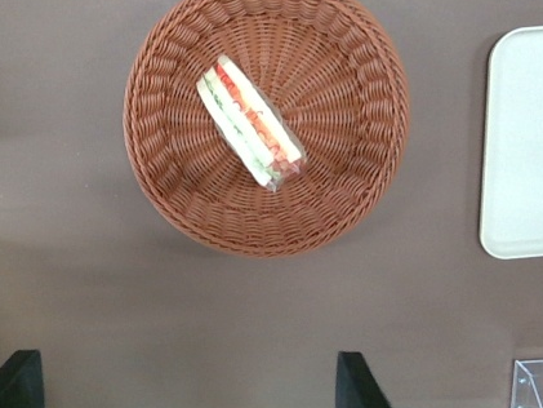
how much farther the spot at pixel [396, 275] is than the spot at pixel [96, 91] = 8.8 cm
how much farther the spot at pixel [423, 375] is than the spot at pixel [268, 145] = 21.3 cm
how much farther the spot at pixel [321, 320] is than the spot at pixel [179, 214] = 10.4 cm
lens-to-spot at pixel [421, 38] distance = 55.3 cm
distance from the spot at pixel [179, 214] to the spot at pixel [96, 91] = 16.9 cm
